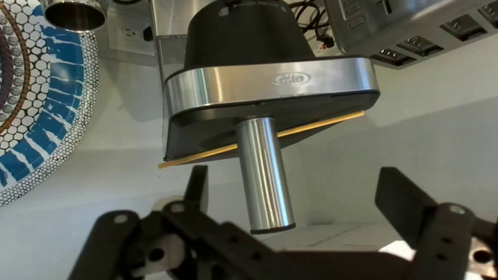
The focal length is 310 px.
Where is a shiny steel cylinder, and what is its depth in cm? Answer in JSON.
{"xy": [266, 178], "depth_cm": 21.9}
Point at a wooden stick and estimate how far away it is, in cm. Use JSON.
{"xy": [320, 124], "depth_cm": 27.0}
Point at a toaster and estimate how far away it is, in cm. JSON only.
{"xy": [419, 14], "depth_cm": 44.1}
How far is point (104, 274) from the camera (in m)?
0.082
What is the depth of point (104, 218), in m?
0.106
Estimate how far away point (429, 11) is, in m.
0.434
